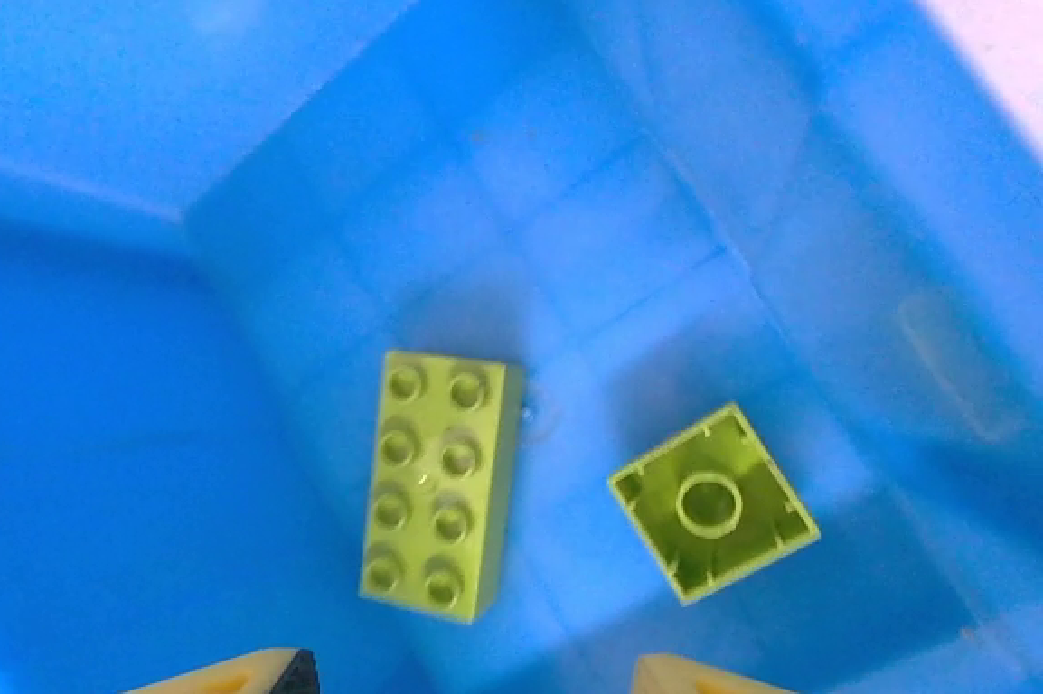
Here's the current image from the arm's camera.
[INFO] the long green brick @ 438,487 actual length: 66 millimetres
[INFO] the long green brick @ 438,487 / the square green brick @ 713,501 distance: 67 millimetres
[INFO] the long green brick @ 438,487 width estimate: 36 millimetres
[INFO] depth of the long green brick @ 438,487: 182 millimetres
